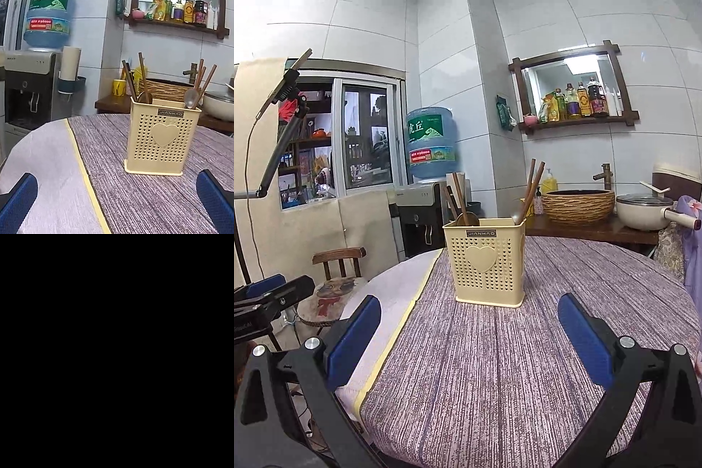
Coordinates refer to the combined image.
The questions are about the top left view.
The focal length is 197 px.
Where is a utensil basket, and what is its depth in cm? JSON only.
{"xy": [162, 138], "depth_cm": 38.1}
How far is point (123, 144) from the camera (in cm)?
54.7
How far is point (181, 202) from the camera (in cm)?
31.9
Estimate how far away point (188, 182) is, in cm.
38.3
